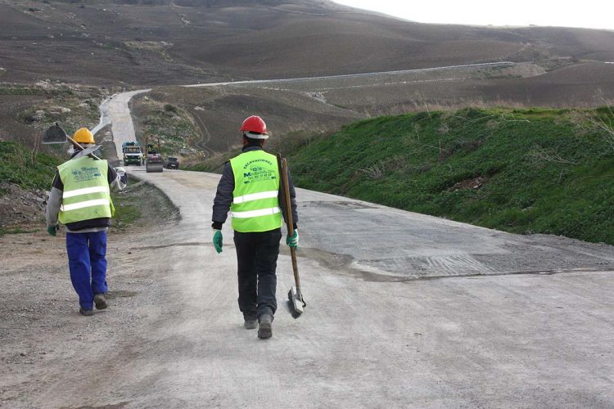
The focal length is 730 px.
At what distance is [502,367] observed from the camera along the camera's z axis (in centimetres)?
582

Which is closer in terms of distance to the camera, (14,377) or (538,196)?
(14,377)

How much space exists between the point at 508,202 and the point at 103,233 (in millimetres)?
11717

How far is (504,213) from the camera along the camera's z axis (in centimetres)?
1695

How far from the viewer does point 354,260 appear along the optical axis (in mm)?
11633

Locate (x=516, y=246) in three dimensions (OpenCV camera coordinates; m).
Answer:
(3.63, 0.73, 12.57)

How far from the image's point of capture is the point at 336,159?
109 feet

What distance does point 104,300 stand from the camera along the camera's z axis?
8547mm

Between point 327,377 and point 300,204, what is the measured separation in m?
15.8

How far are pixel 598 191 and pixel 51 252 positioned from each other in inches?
437

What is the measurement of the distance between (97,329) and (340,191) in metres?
21.3

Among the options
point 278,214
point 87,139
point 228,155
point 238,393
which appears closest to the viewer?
point 238,393

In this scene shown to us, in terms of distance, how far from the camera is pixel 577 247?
41.0 ft

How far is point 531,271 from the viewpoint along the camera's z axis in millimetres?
10070

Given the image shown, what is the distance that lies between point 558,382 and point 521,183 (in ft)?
44.7

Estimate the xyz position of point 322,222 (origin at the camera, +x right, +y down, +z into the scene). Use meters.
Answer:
(0.36, 0.42, 17.19)

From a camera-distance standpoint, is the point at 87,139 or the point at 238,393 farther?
the point at 87,139

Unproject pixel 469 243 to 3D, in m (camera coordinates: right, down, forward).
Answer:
(2.92, 0.70, 13.05)

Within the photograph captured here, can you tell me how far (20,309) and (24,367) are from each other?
2.39 m

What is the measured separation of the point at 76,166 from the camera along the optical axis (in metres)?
8.66

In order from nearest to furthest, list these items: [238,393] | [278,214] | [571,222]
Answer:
1. [238,393]
2. [278,214]
3. [571,222]

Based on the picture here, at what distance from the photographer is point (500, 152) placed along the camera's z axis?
70.7ft

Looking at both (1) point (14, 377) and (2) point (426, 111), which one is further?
(2) point (426, 111)
